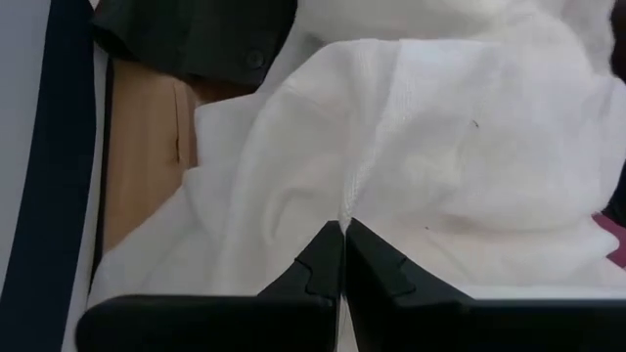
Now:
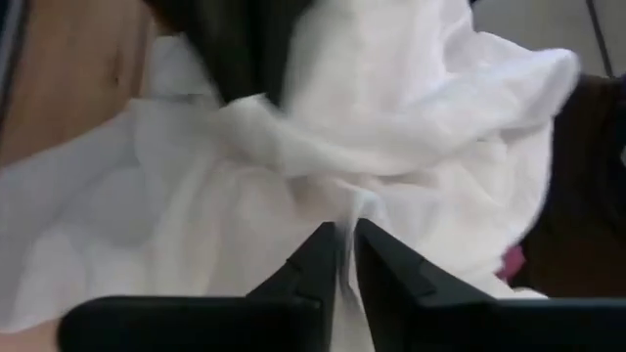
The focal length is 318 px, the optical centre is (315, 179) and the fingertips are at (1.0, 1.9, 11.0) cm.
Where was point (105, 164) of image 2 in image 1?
[177, 234]
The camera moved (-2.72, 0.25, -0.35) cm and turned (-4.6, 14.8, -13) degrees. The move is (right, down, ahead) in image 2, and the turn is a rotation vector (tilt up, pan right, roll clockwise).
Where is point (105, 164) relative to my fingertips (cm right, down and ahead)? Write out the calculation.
Same point in image 1: (177, 234)
Lens distortion: small
With the camera's turn undone = (177, 234) rotated by (4.6, -14.8, 13) degrees = (58, 167)
Shift in x = 58 − 105 = -47 px
Pixels from centre = 58 − 315 = -257 px
Depth = (focal length × move right − pixels from centre × move ahead) ÷ shift = (318 × (-2.72) − (-257) × (-0.35)) ÷ (-47) = (-864.96 − 89.95) ÷ (-47) = -954.91 ÷ (-47) = 20.3 cm
Right of the camera ≈ -13.6 cm
Down from the camera ≈ -0.9 cm
Offset = (right, down, depth) − fingertips = (-13.6, -0.9, 20.3) − (1.0, 1.9, 11.0) = (-14.6, -2.8, 9.3) cm
Between the fingers? no
